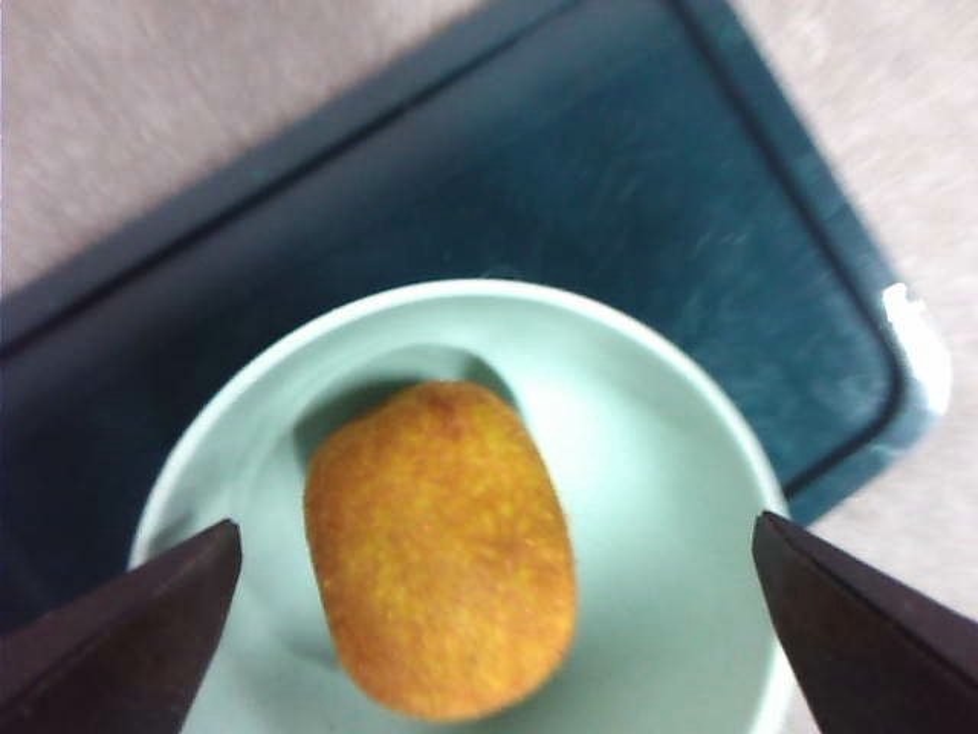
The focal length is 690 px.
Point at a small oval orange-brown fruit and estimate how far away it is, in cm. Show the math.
Position in the image: (440, 551)
Opposite edges: (319, 585), (564, 520)
Size in pixels = √((564 − 319)² + (585 − 520)²) = 253 px
Actual size ≈ 5.3 cm
Depth = focal length × actual size ÷ size in pixels = 690 × 5.3 ÷ 253 = 14.5 cm
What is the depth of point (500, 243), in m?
0.182
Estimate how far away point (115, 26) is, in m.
0.175
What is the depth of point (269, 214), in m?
0.176
